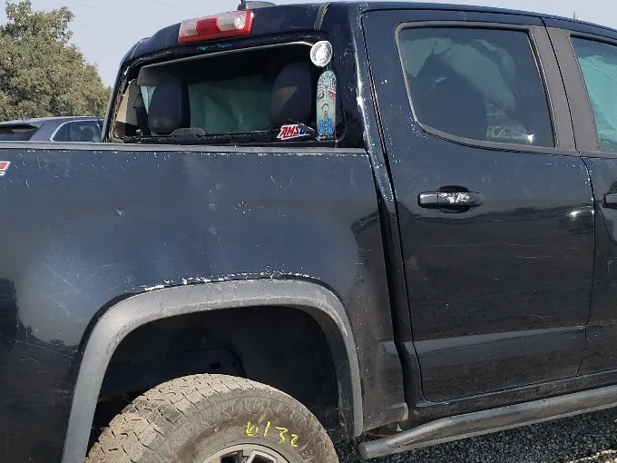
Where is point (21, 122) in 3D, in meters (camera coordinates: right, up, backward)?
(-3.16, 1.20, -11.15)

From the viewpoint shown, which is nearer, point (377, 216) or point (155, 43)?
point (377, 216)

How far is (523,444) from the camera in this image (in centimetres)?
520

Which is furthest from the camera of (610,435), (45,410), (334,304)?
(610,435)

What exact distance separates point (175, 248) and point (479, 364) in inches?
50.5

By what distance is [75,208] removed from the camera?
2654 millimetres

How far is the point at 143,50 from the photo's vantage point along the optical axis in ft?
14.3

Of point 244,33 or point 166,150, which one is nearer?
point 166,150

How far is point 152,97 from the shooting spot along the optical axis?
172 inches

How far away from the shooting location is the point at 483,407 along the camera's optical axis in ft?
12.0

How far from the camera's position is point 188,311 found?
2.80 meters

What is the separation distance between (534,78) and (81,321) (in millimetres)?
2135

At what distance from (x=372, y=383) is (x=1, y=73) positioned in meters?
38.2

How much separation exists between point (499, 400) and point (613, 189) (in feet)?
3.06

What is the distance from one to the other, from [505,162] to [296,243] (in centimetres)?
98

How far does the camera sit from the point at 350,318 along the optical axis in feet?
10.5

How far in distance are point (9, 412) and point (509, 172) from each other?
1.95 m

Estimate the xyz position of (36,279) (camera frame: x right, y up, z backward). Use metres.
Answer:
(-0.70, -0.12, -2.57)

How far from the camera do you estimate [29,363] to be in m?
2.56

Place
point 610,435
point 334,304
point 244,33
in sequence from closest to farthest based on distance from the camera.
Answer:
point 334,304
point 244,33
point 610,435

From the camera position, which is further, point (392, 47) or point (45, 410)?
point (392, 47)

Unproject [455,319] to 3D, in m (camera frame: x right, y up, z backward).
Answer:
(0.49, -0.30, -3.46)

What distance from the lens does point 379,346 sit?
10.8ft
